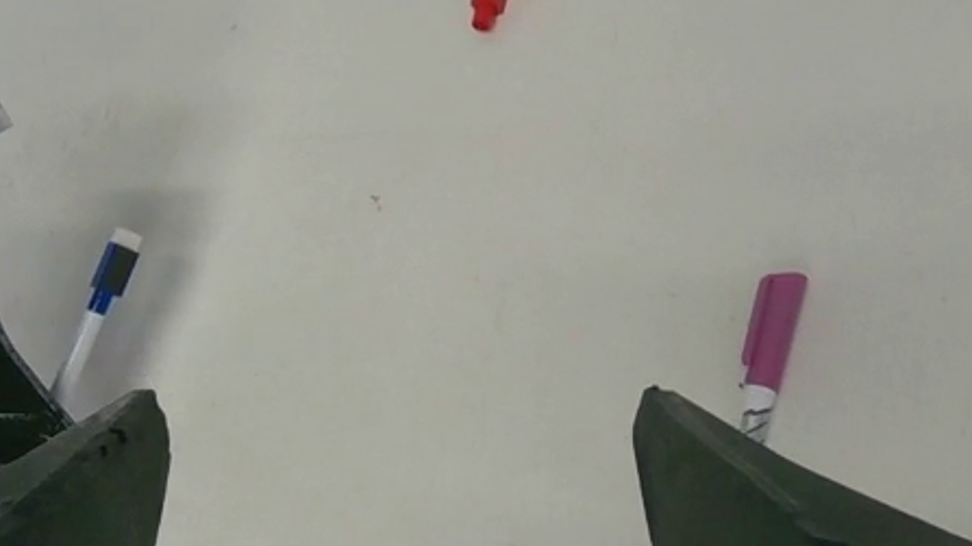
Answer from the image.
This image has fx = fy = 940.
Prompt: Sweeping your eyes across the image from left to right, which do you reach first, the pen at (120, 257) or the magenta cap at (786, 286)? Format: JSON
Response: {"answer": "the pen"}

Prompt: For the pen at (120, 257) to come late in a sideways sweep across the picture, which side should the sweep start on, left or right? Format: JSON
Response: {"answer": "right"}

